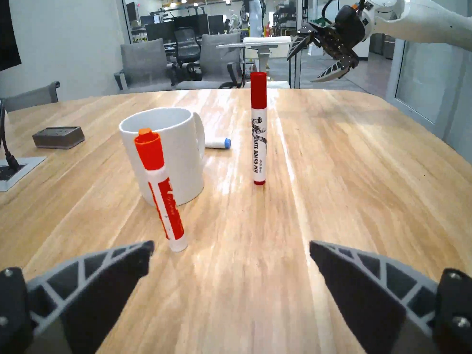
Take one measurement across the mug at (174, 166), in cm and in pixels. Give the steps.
Physical size ~ 12.5 cm
Edges: (154, 108), (186, 202)
Size in the image = sqrt((186 - 154)**2 + (202 - 108)**2) = 99 px
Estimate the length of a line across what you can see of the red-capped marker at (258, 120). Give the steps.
Physical size ~ 13.3 cm
Edges: (258, 72), (259, 184)
Size in the image = sqrt((259 - 258)**2 + (184 - 72)**2) = 112 px
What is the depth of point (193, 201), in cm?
28.2
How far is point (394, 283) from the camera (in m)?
0.069
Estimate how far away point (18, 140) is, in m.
0.538
